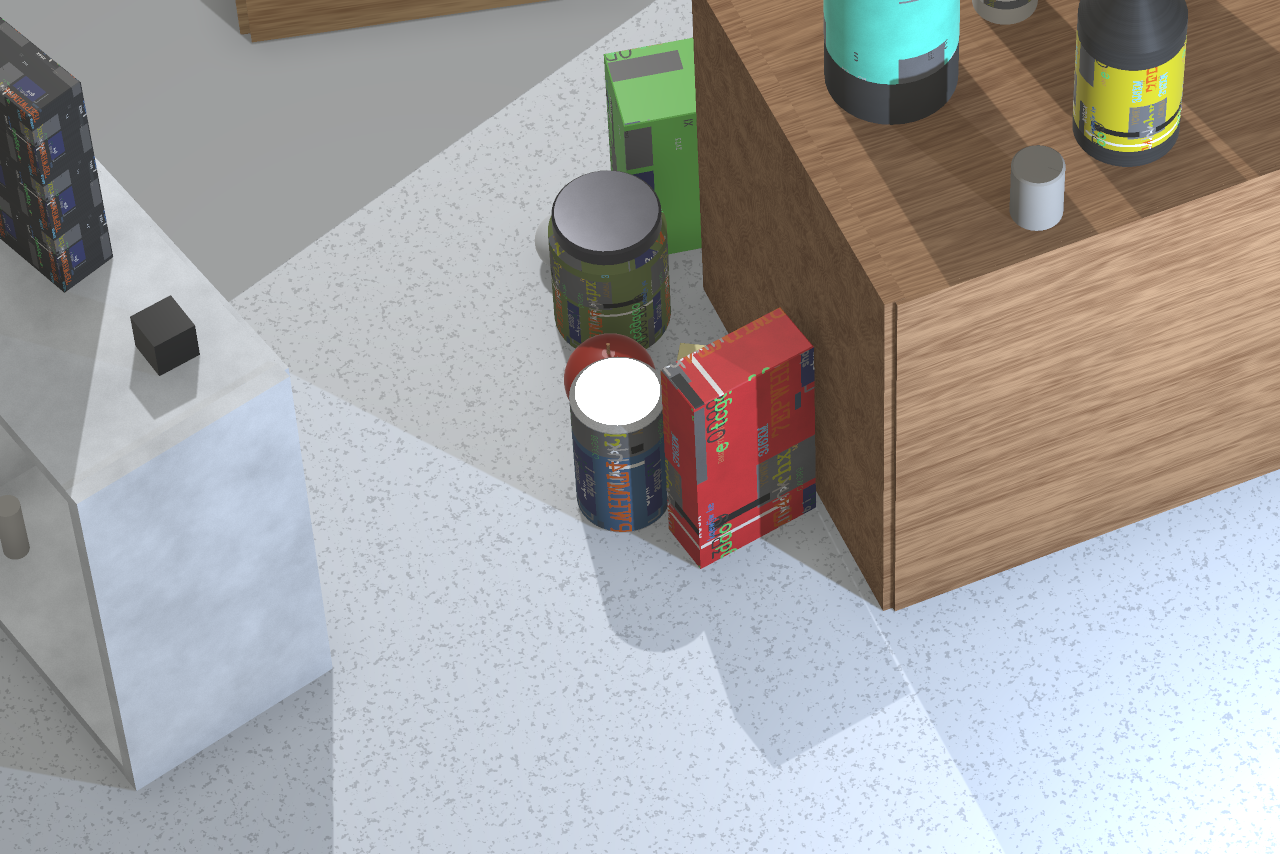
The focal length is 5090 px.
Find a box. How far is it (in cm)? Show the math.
Location: (739, 437)
Endpoints: (664, 441), (814, 434)
Size in pixels = √((814 - 664)² + (441 - 434)²) = 150 px
True size ≈ 10.8 cm
Depth = focal length · true size / size in pixels = 5090 · 10.8 / 150 = 366.5 cm
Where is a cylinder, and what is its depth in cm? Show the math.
Location: (1037, 187)
Endpoints: (1037, 145), (1037, 230)
Size in pixels = 230 - 145 = 85 px
True size ≈ 5.5 cm
Depth = focal length · true size / size in pixels = 5090 · 5.5 / 85 = 329.4 cm
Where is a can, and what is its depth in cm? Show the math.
Location: (619, 444)
Endpoints: (573, 447), (663, 442)
Size in pixels = √((663 - 573)² + (447 - 442)²) = 90 px
True size ≈ 6.2 cm
Depth = focal length · true size / size in pixels = 5090 · 6.2 / 90 = 350.6 cm
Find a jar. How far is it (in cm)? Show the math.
Location: (609, 259)
Endpoints: (604, 171), (612, 332)
Size in pixels = √((612 - 604)² + (332 - 171)²) = 161 px
True size ≈ 11.4 cm
Depth = focal length · true size / size in pixels = 5090 · 11.4 / 161 = 360.4 cm
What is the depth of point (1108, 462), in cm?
345.7
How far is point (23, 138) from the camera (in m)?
3.157
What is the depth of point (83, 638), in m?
3.484
